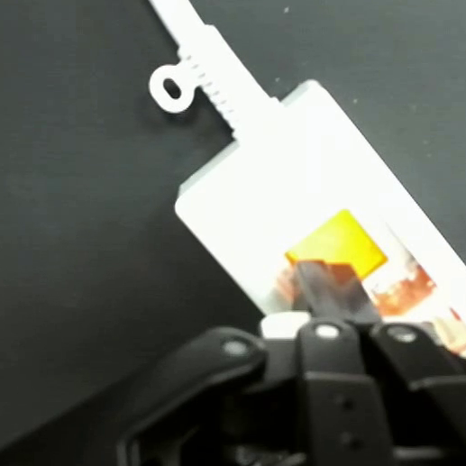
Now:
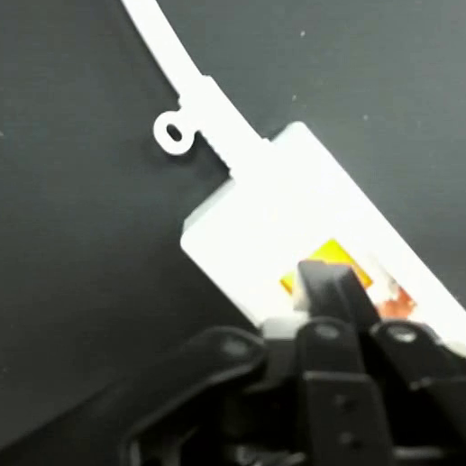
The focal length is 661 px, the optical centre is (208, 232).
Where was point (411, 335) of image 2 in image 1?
on the gripper
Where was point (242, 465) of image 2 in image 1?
on the gripper
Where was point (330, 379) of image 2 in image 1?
on the gripper
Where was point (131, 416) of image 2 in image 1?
on the gripper
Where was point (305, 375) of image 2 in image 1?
on the gripper
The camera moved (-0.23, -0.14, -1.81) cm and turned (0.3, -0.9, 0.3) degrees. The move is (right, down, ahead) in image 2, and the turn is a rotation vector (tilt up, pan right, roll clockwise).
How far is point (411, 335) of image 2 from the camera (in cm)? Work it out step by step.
In image 1: it moves with the camera, so can't triangulate
Estimated depth: about 12.7 cm
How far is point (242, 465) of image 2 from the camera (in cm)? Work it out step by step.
In image 1: it moves with the camera, so can't triangulate
Estimated depth: about 12.4 cm
